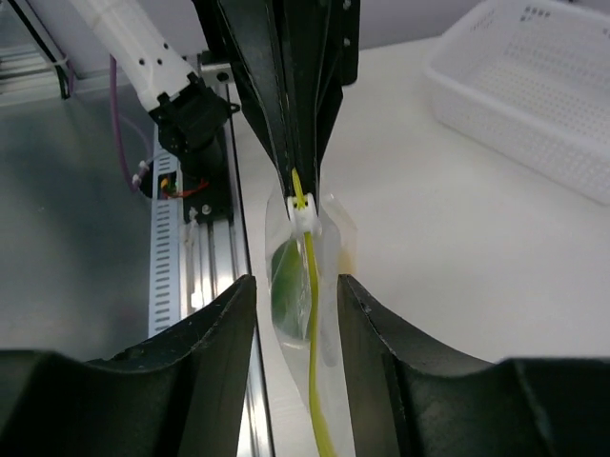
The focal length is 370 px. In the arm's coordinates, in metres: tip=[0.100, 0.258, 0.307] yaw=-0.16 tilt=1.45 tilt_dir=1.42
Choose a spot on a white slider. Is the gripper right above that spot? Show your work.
White slider: pixel (302, 212)
Where the gripper would land: (312, 402)
Offset right in the image ≈ 0.003 m
Offset up in the image ≈ 0.019 m
Image right, in the arm's axes = (cos(yaw), sin(yaw)) = (cos(-0.16), sin(-0.16)) = (0.987, -0.159)
Image up, in the arm's axes = (-sin(yaw), cos(yaw)) = (0.159, 0.987)
Move = offset right * image right + offset up * image up = 0.003 * (0.987, -0.159) + 0.019 * (0.159, 0.987) = (0.006, 0.018) m
New position = tip + move = (0.100, 0.258) + (0.006, 0.018) = (0.106, 0.276) m
Distance to move = sqrt(0.006^2 + 0.018^2) = 0.019 m
Lined up (within 0.02 m)? 0.019 < 0.02, so yes
